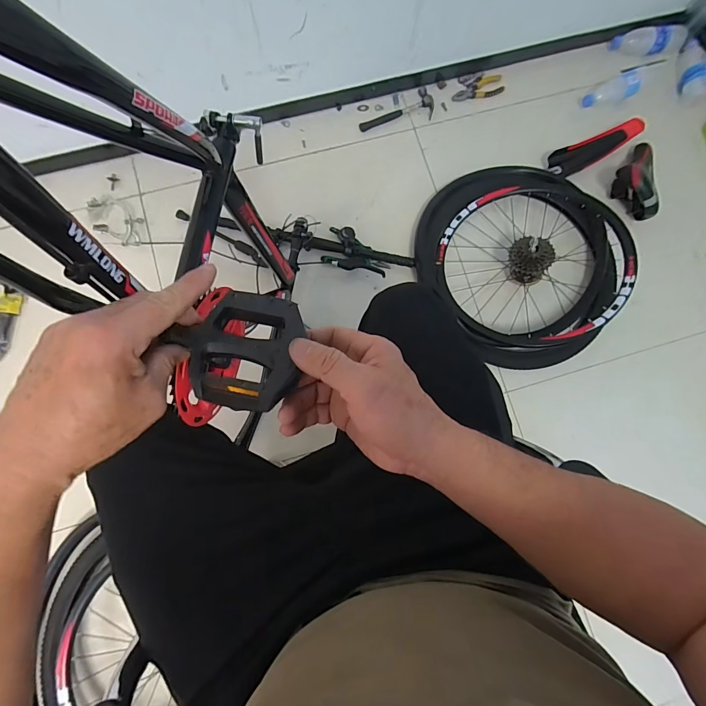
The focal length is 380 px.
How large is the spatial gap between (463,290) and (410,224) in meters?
0.228

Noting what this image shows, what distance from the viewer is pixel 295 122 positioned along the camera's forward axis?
1062mm

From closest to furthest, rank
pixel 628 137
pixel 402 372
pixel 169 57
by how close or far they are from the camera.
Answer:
pixel 402 372 → pixel 169 57 → pixel 628 137

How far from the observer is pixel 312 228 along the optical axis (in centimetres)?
96.7

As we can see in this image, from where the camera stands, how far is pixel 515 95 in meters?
1.067

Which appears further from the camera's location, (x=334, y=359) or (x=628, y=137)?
(x=628, y=137)

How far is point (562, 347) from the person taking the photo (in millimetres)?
963

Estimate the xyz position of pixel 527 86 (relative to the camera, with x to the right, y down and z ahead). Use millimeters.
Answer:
(487, -743, 1062)

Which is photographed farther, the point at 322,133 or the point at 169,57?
the point at 322,133

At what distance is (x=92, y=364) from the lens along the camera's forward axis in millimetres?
220

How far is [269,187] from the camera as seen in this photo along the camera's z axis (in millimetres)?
1018

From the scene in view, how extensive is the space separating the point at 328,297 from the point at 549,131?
2.565 feet

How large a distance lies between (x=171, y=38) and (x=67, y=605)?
1230 millimetres

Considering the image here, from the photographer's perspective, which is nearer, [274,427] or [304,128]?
[274,427]

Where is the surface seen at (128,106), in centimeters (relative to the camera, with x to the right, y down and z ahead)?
(-13.4, -14.8, 22.8)

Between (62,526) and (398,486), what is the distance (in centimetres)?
86.4

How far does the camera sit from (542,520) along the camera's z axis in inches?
10.47

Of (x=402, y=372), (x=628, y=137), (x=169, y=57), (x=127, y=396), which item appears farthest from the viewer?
(x=628, y=137)

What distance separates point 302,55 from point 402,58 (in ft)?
0.877

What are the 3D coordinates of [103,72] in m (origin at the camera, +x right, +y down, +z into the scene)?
(-0.135, -0.152, 0.206)

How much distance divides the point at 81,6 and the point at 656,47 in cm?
139.6

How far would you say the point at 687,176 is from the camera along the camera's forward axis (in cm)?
106.1

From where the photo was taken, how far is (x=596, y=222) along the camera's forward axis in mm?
960
